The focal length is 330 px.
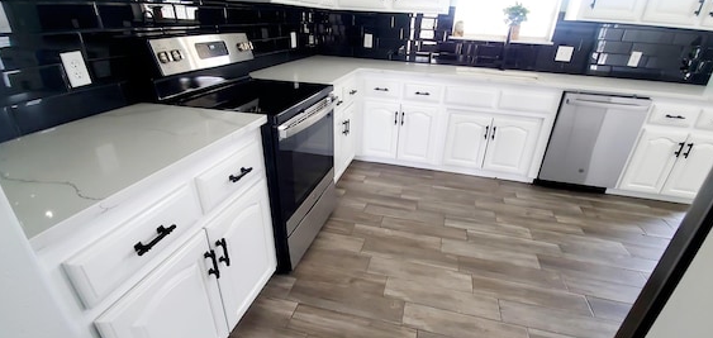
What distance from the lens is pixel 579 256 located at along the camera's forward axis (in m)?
1.96

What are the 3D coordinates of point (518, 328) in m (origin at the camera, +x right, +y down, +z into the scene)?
(0.77, 0.76, 1.49)

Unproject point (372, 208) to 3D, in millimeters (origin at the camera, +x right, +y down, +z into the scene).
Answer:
(132, 299, 2443)

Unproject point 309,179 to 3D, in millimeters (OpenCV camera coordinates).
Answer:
(-257, 59, 1838)

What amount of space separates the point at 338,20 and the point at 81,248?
3054mm

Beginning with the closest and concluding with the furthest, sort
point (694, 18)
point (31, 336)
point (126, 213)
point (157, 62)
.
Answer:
point (31, 336), point (126, 213), point (157, 62), point (694, 18)

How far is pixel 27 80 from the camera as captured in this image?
115 cm

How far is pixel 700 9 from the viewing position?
2254mm

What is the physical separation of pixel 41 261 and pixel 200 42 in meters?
1.37

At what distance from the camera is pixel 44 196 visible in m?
0.78

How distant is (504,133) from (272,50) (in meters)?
2.03

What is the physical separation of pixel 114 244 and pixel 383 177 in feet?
7.39

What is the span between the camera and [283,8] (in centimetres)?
269

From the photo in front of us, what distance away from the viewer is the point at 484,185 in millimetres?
2809

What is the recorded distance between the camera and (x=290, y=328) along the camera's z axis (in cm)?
149

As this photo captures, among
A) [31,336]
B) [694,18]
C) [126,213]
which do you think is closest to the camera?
[31,336]

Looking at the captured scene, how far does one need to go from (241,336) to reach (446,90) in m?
2.29

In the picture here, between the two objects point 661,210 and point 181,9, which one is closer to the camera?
point 181,9

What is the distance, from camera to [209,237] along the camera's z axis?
1.17 m

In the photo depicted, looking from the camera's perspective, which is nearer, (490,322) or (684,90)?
(490,322)

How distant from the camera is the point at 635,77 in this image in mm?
2766

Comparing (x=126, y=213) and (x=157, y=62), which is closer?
(x=126, y=213)

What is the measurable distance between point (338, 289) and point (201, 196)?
2.99ft
